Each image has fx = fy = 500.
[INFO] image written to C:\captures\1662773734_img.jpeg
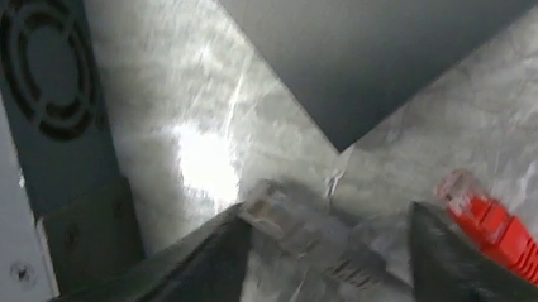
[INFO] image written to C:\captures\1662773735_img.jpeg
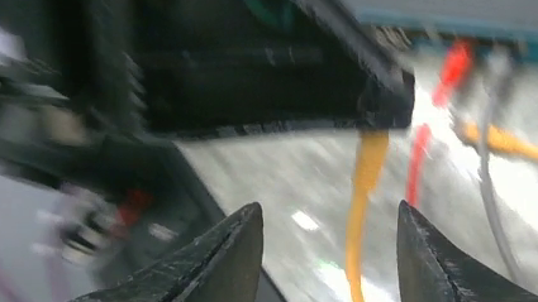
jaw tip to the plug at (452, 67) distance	22.9 centimeters
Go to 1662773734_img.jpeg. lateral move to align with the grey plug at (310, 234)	0.4 centimeters to the left
